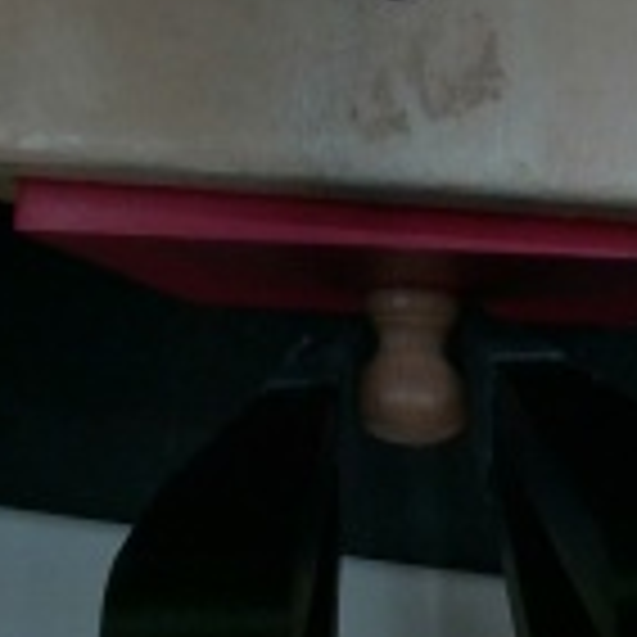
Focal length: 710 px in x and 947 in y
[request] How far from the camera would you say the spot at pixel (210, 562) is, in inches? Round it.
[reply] The depth is 3 inches.
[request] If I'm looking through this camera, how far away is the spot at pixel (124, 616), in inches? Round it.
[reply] 3 inches from the camera.
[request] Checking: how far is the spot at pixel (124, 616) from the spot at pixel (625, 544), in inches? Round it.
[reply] Around 2 inches, point to point.
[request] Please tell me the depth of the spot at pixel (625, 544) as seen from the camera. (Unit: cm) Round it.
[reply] 7 centimetres from the camera.
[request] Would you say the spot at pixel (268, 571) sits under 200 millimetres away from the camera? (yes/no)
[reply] Yes
